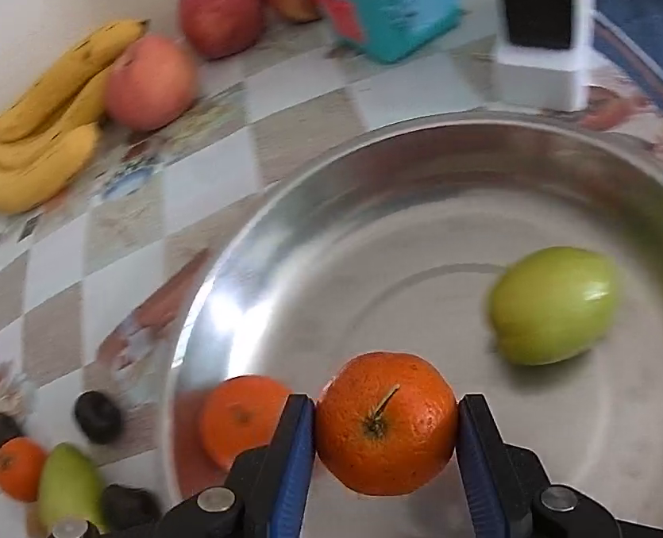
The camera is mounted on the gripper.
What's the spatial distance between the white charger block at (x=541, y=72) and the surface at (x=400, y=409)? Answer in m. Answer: 0.193 metres
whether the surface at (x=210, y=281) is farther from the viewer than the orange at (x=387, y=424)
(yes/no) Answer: yes
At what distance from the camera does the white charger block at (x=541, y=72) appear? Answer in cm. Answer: 21.5 centimetres
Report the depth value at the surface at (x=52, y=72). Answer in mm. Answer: 348 millimetres
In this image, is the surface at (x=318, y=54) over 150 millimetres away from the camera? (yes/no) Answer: yes
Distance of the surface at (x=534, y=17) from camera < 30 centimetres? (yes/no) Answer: yes
